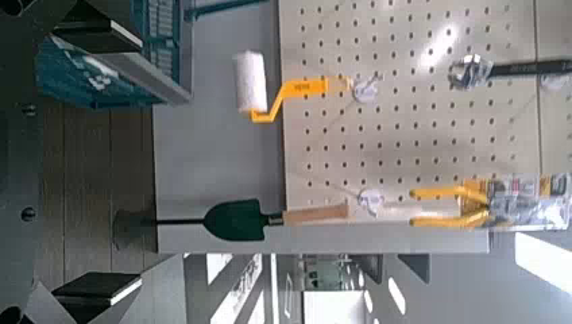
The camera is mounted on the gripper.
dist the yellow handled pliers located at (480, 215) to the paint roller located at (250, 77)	0.354 m
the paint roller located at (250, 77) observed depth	0.393 m
